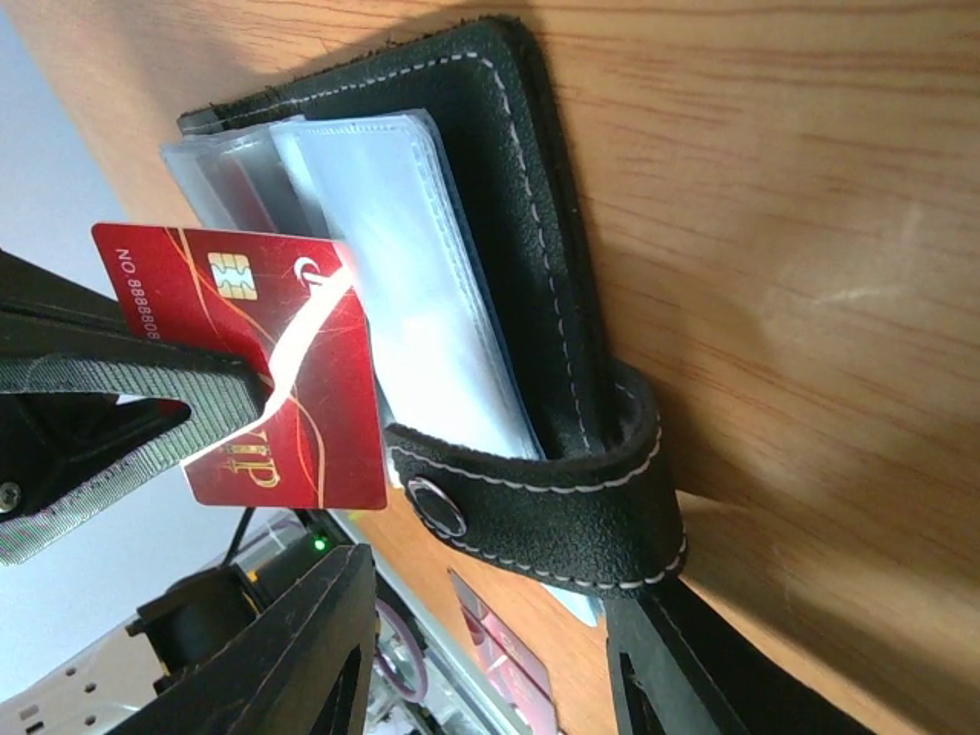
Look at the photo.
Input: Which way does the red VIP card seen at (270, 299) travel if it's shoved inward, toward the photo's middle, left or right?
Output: Right
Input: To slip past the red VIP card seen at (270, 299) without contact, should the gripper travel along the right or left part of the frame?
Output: Right
